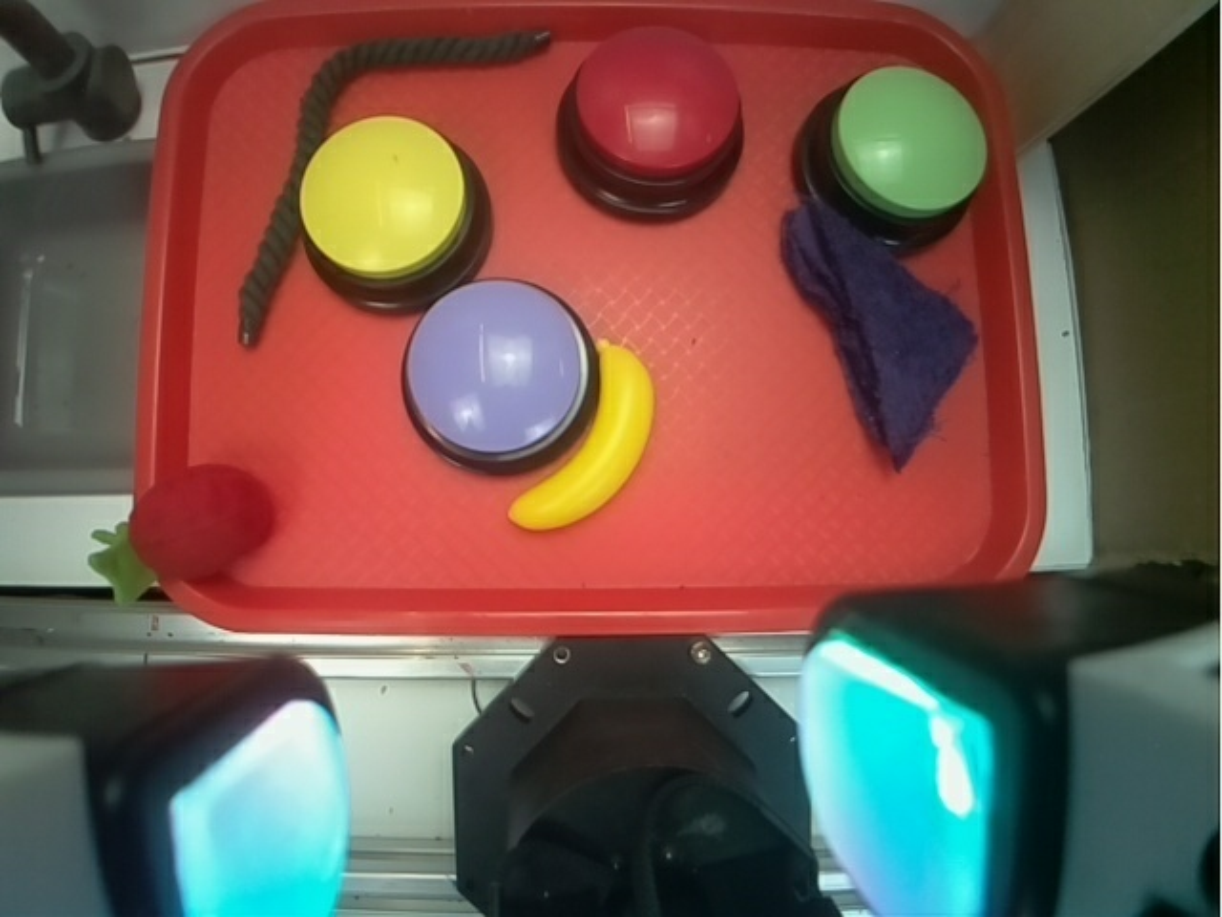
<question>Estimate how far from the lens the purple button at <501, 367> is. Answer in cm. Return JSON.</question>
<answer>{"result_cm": 25.6}</answer>
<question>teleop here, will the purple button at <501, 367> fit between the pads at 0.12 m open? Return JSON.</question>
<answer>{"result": true}</answer>
